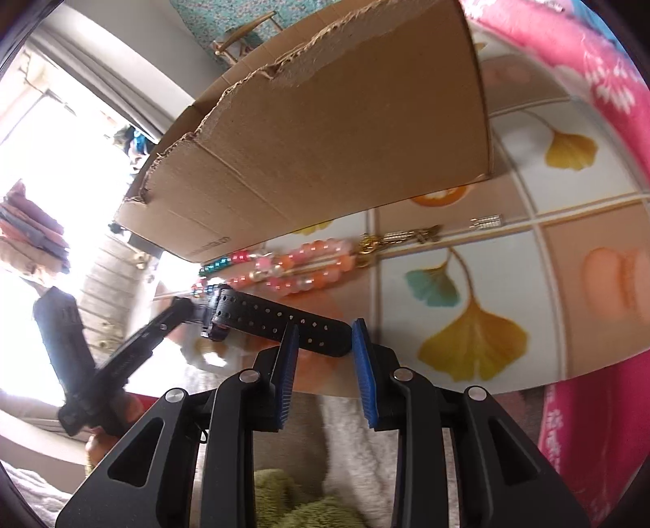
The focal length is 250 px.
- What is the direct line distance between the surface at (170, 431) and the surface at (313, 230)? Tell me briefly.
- Approximately 15.6 centimeters.
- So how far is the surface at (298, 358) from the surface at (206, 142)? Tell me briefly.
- 13.4 centimeters
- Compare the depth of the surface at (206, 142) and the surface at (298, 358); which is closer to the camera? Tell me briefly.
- The surface at (206, 142) is the nearer one.
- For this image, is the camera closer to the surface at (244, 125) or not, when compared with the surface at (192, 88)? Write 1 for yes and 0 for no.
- 1
